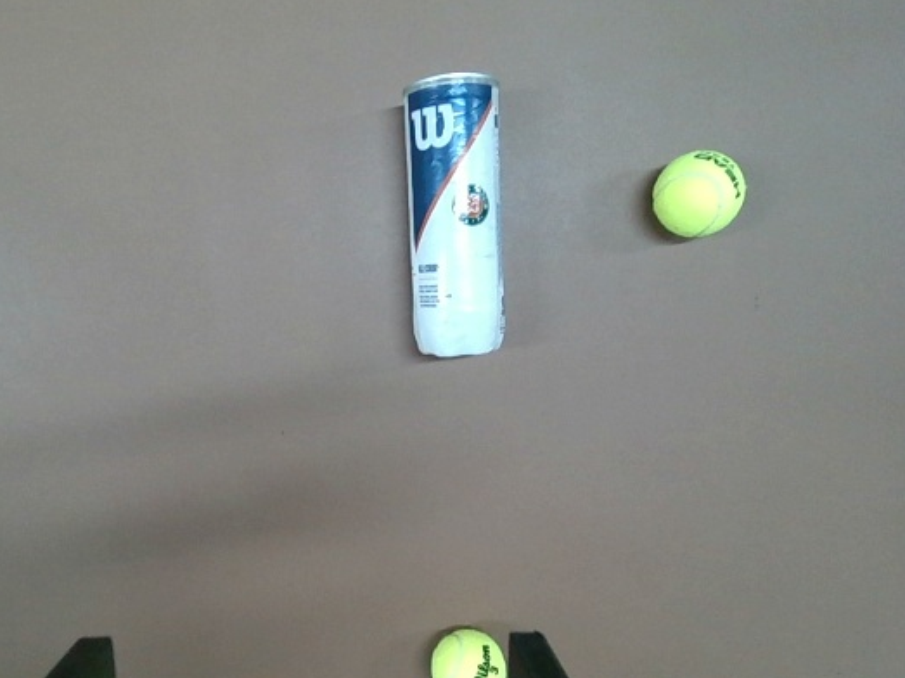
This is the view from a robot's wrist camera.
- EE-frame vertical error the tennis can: 0.16 m up
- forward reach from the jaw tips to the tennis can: 0.36 m
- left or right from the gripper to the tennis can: Right
